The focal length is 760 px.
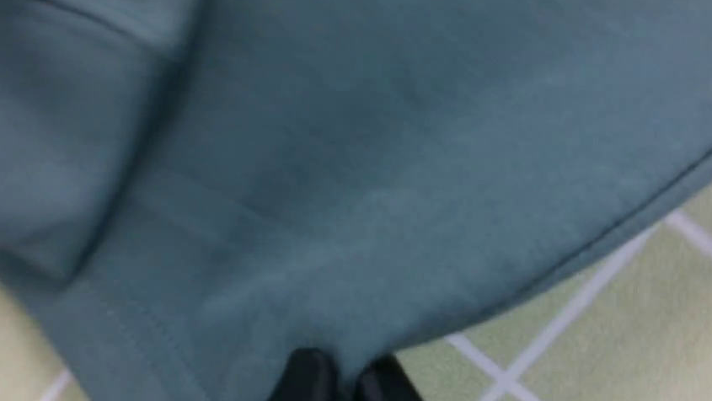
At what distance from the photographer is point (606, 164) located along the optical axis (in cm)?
14.8

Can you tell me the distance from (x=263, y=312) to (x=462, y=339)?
44 mm

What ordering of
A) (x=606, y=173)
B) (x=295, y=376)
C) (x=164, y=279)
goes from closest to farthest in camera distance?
(x=295, y=376) → (x=606, y=173) → (x=164, y=279)

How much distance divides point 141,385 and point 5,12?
3.50 inches

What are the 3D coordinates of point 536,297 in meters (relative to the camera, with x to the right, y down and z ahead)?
(0.036, 0.020, 0.155)

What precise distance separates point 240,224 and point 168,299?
25 mm

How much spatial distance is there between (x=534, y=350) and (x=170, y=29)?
0.103 meters

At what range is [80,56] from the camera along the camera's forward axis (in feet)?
0.537

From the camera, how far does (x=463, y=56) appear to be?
0.506 feet

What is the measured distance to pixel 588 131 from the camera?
149 millimetres

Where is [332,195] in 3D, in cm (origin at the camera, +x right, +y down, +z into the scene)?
(-0.5, -0.1, 16.1)

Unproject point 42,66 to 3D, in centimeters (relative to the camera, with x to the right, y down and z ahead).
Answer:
(-6.9, -3.0, 16.6)

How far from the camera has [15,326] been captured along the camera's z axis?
0.184 metres

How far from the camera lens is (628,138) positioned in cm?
14.7

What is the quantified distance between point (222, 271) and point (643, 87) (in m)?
0.094

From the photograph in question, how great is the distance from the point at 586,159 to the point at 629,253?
2.4 centimetres

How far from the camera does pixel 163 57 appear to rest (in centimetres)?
16.1

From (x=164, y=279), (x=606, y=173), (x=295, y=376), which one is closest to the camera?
(x=295, y=376)

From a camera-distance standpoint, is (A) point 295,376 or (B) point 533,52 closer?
(A) point 295,376

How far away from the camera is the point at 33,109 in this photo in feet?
0.548

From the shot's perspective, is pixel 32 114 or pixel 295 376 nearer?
pixel 295 376

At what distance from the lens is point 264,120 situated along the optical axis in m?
0.163

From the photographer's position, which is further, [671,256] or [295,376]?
[671,256]
